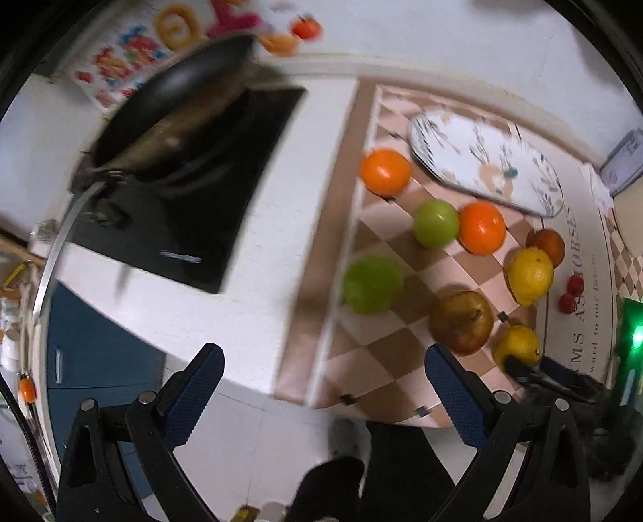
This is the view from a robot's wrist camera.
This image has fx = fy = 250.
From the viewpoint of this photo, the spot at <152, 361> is 94.3 cm away.
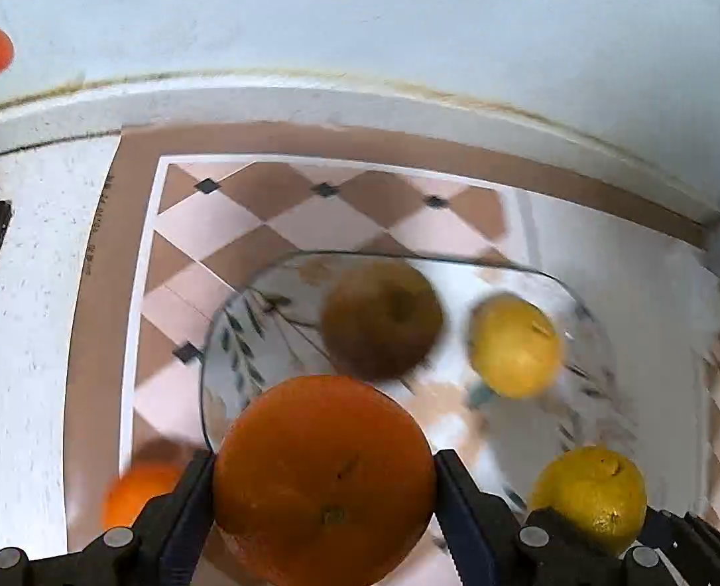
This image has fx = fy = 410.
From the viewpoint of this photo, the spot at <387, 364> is 19.4 cm away.
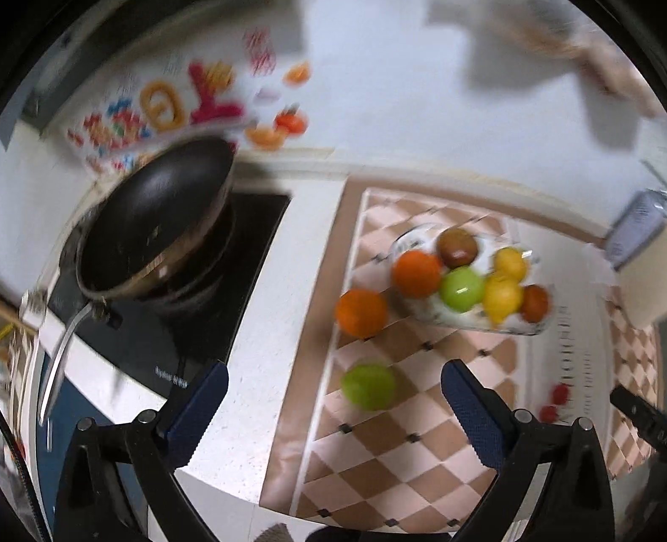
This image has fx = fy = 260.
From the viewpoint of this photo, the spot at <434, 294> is 33.7 cm away.
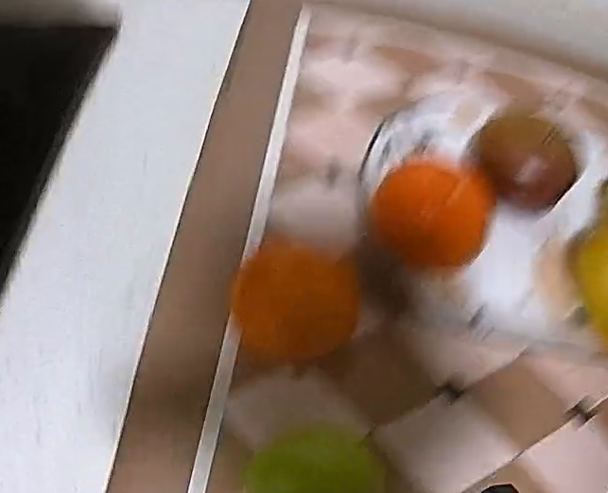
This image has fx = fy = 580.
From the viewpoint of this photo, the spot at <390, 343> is 30.6 cm away.
